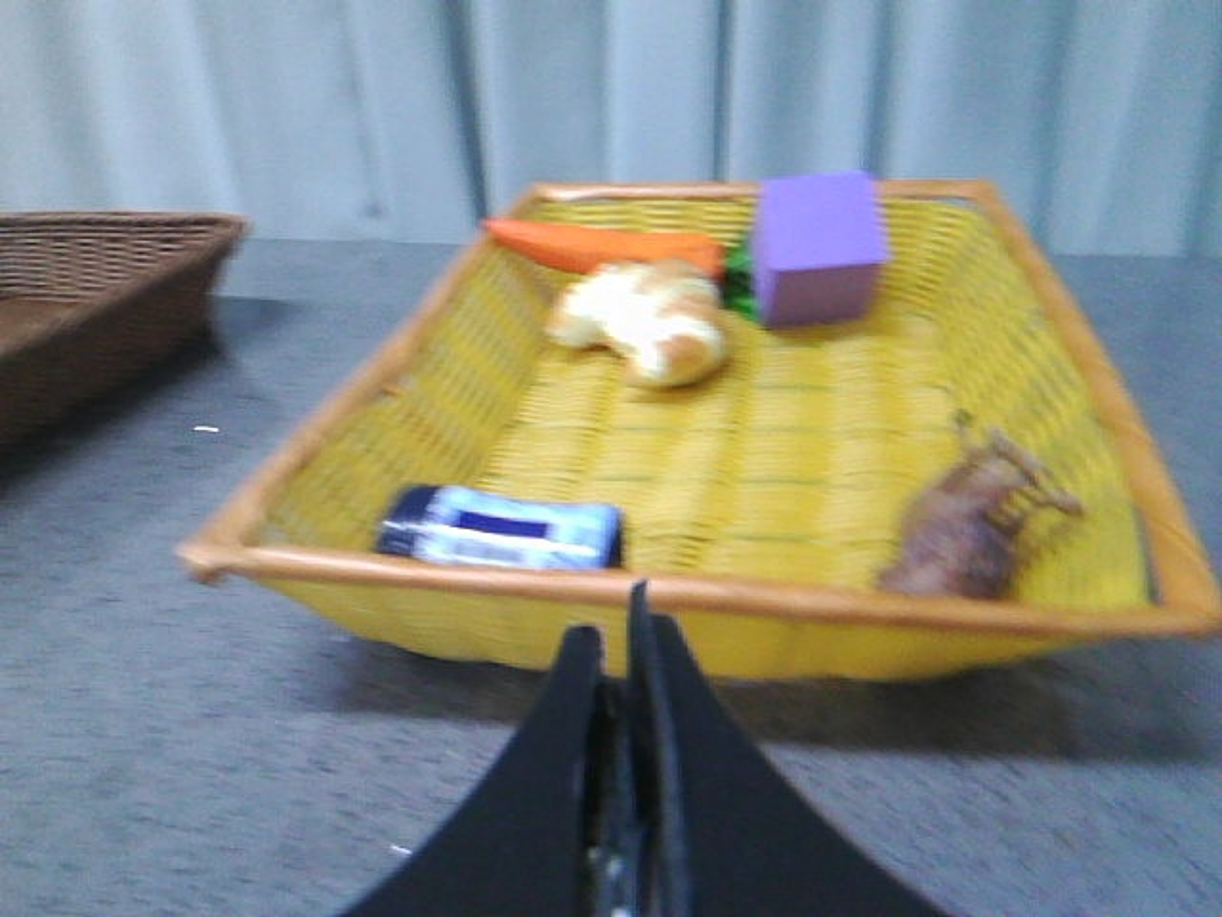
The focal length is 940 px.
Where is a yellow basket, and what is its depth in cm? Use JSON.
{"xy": [766, 478], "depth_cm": 41.0}
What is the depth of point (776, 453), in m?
0.429
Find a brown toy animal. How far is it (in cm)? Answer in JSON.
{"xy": [961, 530], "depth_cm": 30.4}
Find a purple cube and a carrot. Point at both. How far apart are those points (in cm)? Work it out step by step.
Purple cube: at (821, 237), depth ~ 49.5 cm
Carrot: at (566, 247), depth ~ 52.5 cm
Gap across the image ~ 13.6 cm
Depth gap = 52.5 - 49.5 = 3.0 cm
Straight-line distance = sqrt(gap across the image**2 + depth gap**2) = sqrt(13.6**2 + 3.0**2) = 13.9 cm
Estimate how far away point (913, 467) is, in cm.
41.5
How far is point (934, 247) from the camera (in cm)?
55.7
